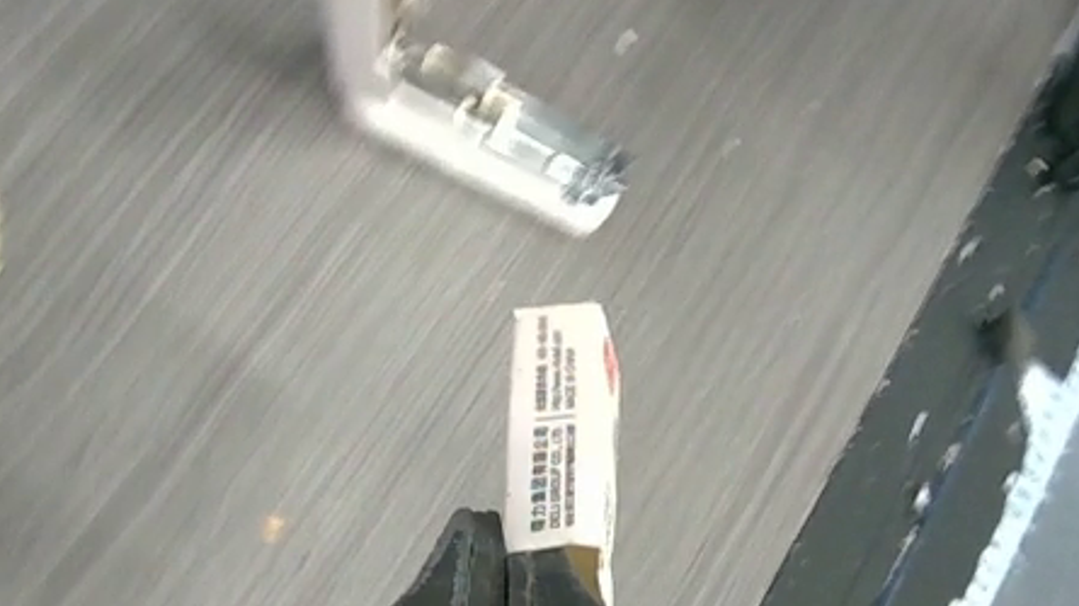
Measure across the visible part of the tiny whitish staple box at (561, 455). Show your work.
Actual size ≈ 1.5 cm
Edges: (507, 453), (614, 457)
Size in pixels = √((614 - 507)² + (457 - 453)²) = 107 px
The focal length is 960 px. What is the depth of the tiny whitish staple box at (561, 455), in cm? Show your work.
Distance from the camera = focal length × actual size / size in pixels = 960 × 1.5 / 107 = 13.5 cm
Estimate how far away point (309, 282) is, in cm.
30.7
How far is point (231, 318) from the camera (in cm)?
29.5
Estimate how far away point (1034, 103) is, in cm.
48.6
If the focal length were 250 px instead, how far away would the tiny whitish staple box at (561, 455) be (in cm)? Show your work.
Distance from the camera = focal length × actual size / size in pixels = 250 × 1.5 / 107 = 3.5 cm
